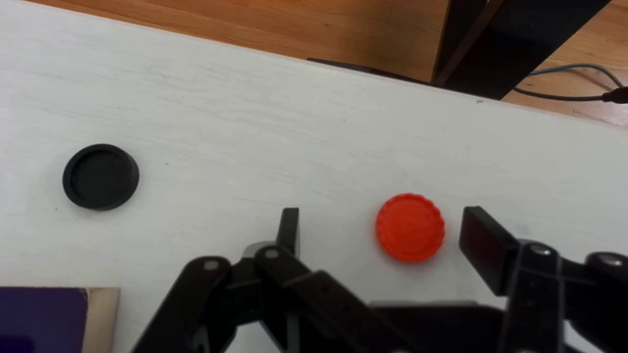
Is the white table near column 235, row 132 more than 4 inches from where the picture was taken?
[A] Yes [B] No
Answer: A
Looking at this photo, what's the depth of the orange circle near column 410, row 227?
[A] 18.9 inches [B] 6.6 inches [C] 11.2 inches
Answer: B
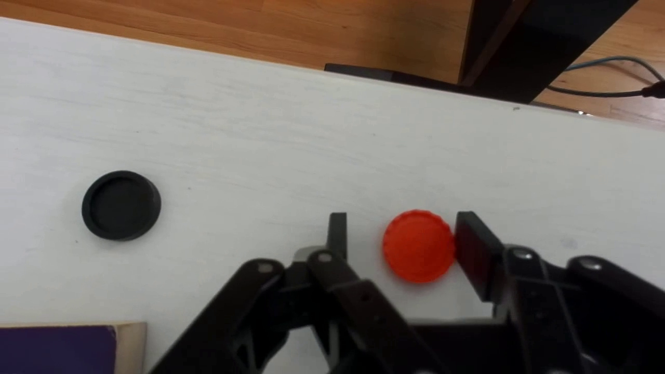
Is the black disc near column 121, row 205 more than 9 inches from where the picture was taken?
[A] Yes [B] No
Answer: B
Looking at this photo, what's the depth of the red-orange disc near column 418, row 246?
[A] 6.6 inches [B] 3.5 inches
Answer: A
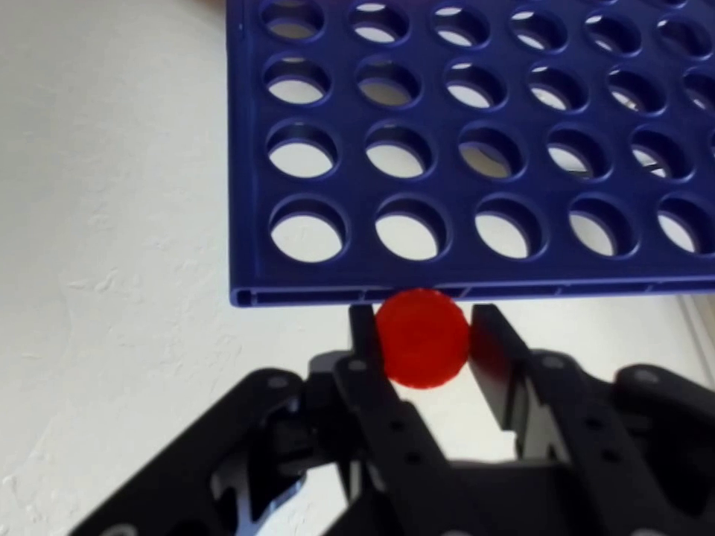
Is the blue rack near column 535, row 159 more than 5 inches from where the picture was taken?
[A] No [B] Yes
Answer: B
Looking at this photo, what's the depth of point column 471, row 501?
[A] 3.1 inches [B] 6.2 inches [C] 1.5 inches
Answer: A
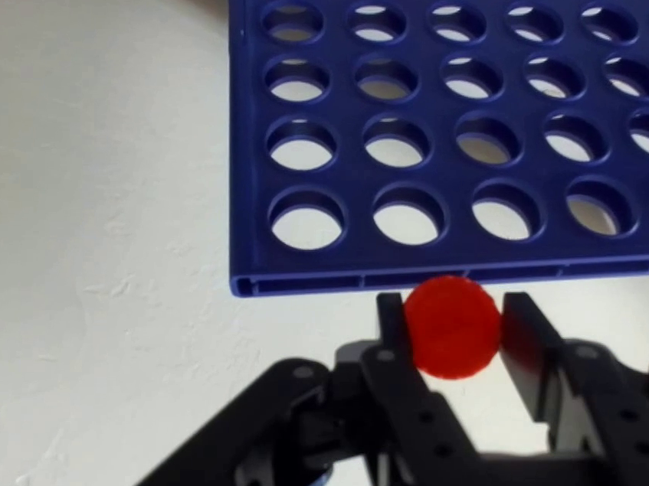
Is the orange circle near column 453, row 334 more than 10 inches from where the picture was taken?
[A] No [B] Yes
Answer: A
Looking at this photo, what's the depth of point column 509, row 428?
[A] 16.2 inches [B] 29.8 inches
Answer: A
